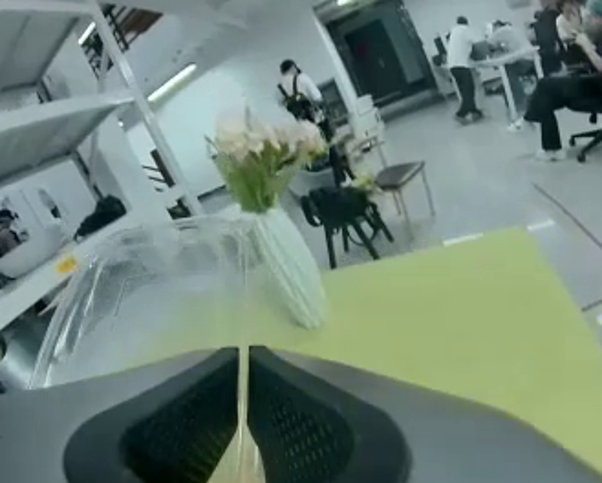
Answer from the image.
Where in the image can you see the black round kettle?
No black round kettle in this image.
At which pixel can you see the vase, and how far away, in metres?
(293,271), 0.41 m
